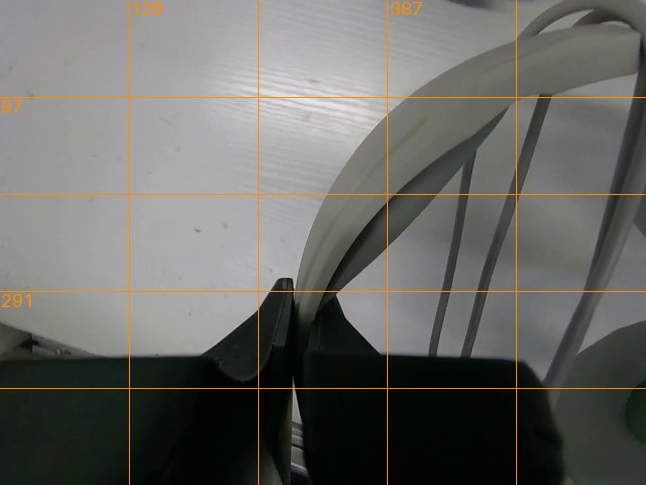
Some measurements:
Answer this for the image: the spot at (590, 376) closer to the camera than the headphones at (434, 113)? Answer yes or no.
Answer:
no
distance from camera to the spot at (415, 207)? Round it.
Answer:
11 centimetres
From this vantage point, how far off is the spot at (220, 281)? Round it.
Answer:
35 centimetres
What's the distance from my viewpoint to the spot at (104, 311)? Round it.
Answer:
38 centimetres
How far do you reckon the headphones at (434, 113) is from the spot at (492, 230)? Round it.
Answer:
22 centimetres
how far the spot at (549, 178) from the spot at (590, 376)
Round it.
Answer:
16 centimetres
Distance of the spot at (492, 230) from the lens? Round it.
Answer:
29 centimetres
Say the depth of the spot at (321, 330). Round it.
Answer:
10 centimetres
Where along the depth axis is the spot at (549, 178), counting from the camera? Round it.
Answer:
27 centimetres
